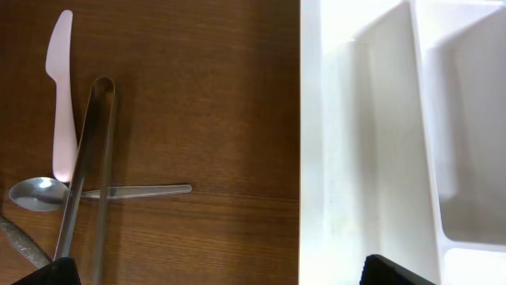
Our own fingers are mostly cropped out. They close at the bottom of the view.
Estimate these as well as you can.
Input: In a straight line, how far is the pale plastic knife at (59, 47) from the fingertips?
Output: about 285 mm
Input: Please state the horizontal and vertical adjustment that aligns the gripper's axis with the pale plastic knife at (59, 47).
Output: left by 156 mm; up by 50 mm
